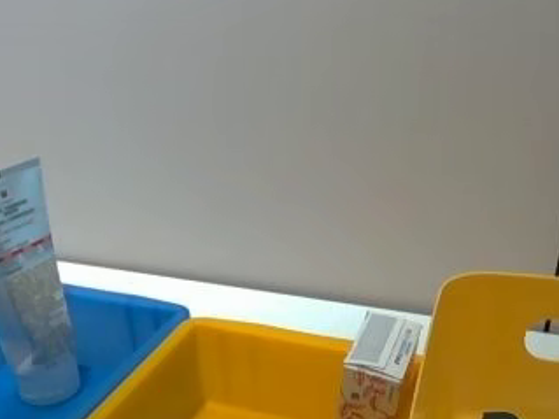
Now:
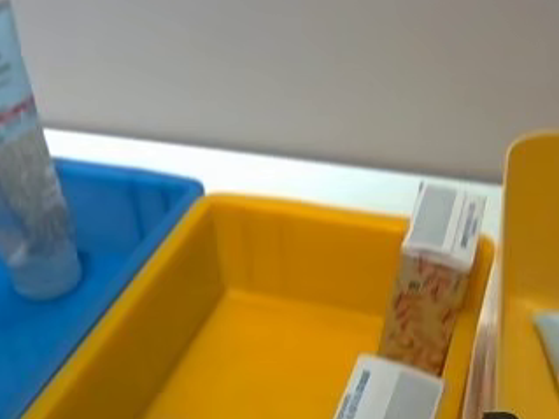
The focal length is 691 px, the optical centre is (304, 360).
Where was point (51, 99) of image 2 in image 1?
[66, 236]
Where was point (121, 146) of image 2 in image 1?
[128, 277]
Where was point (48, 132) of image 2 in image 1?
[60, 263]
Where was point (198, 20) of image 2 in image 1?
[199, 176]
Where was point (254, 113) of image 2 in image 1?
[244, 252]
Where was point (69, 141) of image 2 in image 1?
[77, 271]
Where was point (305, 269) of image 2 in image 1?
[274, 384]
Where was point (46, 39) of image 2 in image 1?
[70, 188]
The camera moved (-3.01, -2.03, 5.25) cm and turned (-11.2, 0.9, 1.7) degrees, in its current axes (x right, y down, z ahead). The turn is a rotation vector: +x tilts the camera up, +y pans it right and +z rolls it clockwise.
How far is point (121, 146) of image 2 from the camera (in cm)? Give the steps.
Match in image 1: (128, 277)
Lens distortion: small
Corrected for the turn = (128, 277) rotated by (11.2, -0.9, -1.7) degrees = (104, 140)
Shift in x = 104 - 121 = -17 px
Pixels from centre = 104 - 304 = -200 px
Depth = (focal length * move right - pixels from centre * move ahead) / shift = (691 * (-3.01) - (-200) * 5.25) / (-17) = (-2079.91 - (-1050)) / (-17) = -1029.91 / (-17) = 60.6 cm
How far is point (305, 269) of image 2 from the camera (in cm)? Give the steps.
Match in image 1: (274, 384)
Lens distortion: small
Corrected for the turn = (274, 384) rotated by (11.2, -0.9, -1.7) degrees = (261, 249)
Shift in x = 261 - 305 = -44 px
Pixels from centre = 261 - 304 = -43 px
Depth = (focal length * move right - pixels from centre * move ahead) / shift = (691 * (-3.01) - (-43) * 5.25) / (-44) = (-2079.91 - (-225.75)) / (-44) = -1854.16 / (-44) = 42.1 cm
